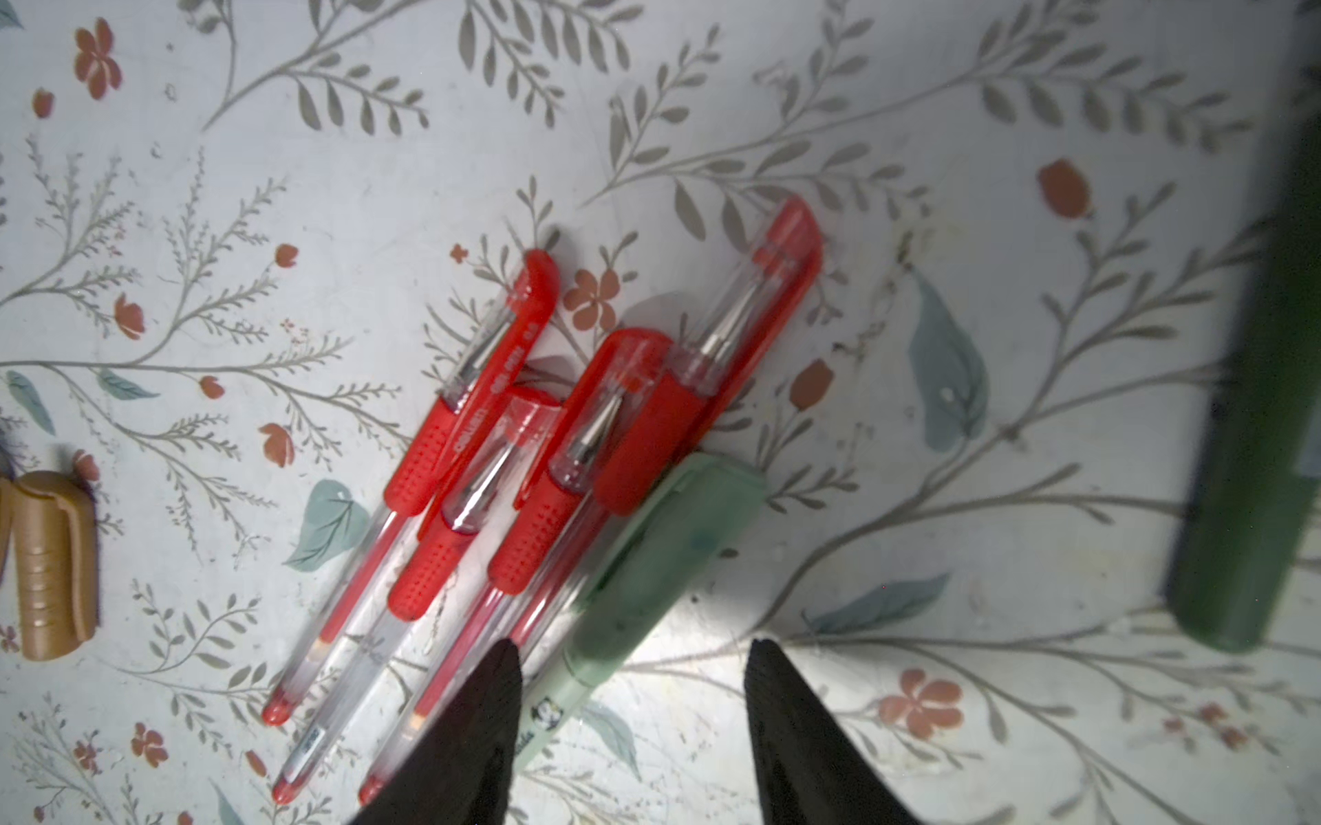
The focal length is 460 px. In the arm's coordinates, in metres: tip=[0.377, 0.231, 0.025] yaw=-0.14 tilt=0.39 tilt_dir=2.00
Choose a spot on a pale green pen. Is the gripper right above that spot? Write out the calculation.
Pale green pen: at (666, 548)
Spot straight below the gripper: (650, 646)
Error right in the image ≈ 0.004 m
Error up in the image ≈ 0.023 m
Image right, in the arm's axes = (cos(yaw), sin(yaw)) = (cos(-0.14), sin(-0.14)) = (0.990, -0.140)
Image up, in the arm's axes = (-sin(yaw), cos(yaw)) = (0.140, 0.990)
Move = error right * image right + error up * image up = 0.004 * (0.990, -0.140) + 0.023 * (0.140, 0.990) = (0.007, 0.022) m
New position = tip + move = (0.377, 0.231) + (0.007, 0.022) = (0.384, 0.253) m
Length of the move = sqrt(0.007^2 + 0.022^2) = 0.023 m
Lined up (within 0.02 m)? 0.023 >= 0.02, so no
